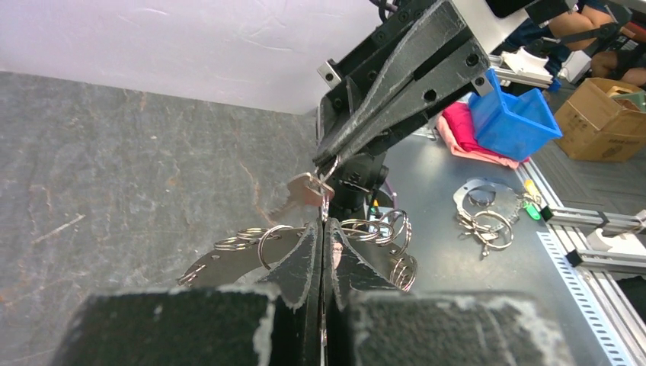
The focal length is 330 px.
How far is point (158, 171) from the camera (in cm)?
58.8
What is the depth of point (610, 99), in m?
2.332
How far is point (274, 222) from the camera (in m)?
0.565
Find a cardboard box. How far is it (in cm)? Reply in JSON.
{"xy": [602, 126], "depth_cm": 236.4}
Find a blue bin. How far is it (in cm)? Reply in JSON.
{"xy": [514, 123], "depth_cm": 75.4}
